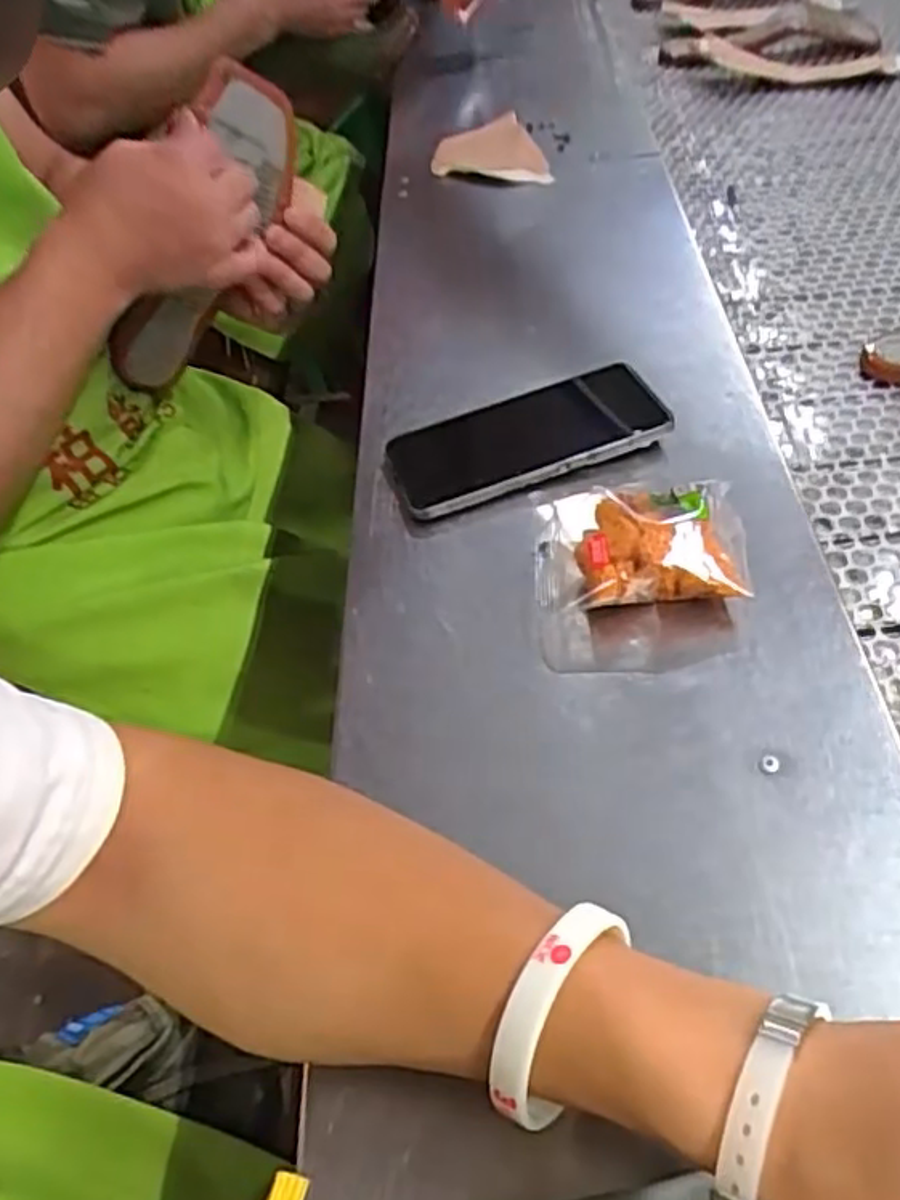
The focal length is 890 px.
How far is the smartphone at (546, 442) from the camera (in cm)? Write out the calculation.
Opposite edges: (394, 486), (659, 397)
True span parallel to the image plane ~ 16.4 cm
Apparent span = sqrt((659 - 394)**2 + (486 - 397)**2) = 280 px
Depth = focal length * true span / apparent span = 890 * 16.4 / 280 = 52.1 cm
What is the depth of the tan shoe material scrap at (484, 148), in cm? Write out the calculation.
Opposite edges: (430, 162), (549, 165)
True span parallel to the image plane ~ 10.4 cm
Apparent span = sqrt((549 - 430)**2 + (165 - 162)**2) = 119 px
Depth = focal length * true span / apparent span = 890 * 10.4 / 119 = 77.8 cm
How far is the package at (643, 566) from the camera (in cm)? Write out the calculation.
Opposite edges: (533, 577), (750, 577)
True span parallel to the image plane ~ 10.8 cm
Apparent span = 750 - 533 = 217 px
Depth = focal length * true span / apparent span = 890 * 10.8 / 217 = 44.3 cm
